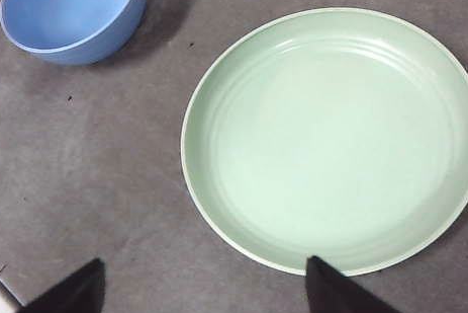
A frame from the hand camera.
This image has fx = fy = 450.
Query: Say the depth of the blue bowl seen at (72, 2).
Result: 0.445 m.
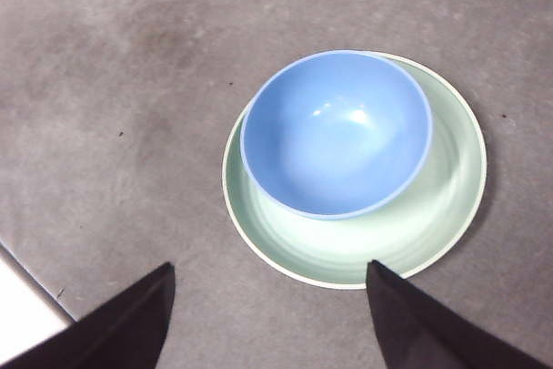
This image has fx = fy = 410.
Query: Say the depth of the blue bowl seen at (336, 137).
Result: 0.356 m.
